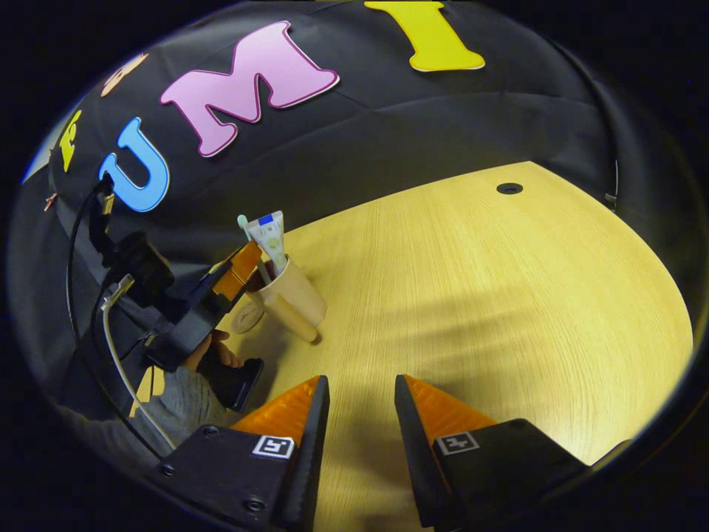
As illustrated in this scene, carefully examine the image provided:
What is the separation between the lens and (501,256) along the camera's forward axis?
0.849 ft

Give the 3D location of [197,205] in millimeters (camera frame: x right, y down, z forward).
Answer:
(-448, -199, 554)

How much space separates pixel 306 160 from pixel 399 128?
0.216m

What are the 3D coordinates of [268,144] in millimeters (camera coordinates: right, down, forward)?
(-187, -303, 434)

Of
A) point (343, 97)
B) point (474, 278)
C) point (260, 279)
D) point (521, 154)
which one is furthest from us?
point (521, 154)

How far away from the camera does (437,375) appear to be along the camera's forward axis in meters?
0.188

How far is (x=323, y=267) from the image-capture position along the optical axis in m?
0.437

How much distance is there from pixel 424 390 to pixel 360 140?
49.6 centimetres

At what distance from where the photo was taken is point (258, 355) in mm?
323

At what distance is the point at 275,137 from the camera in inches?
16.63

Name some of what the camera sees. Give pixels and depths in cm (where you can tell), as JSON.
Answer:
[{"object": "toothbrush", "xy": [241, 222]}, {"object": "cup", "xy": [290, 295]}, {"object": "toothpaste", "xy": [269, 236], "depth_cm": 27.0}, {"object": "coaster", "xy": [247, 318], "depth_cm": 42.1}]

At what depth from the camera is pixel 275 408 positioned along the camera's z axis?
0.096 m

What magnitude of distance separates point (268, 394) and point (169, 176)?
2.115 ft

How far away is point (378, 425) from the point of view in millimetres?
171

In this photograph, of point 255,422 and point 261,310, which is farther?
point 261,310

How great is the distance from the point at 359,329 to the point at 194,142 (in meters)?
0.586

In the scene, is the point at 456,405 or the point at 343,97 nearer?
the point at 456,405

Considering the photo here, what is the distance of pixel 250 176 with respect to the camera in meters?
0.499
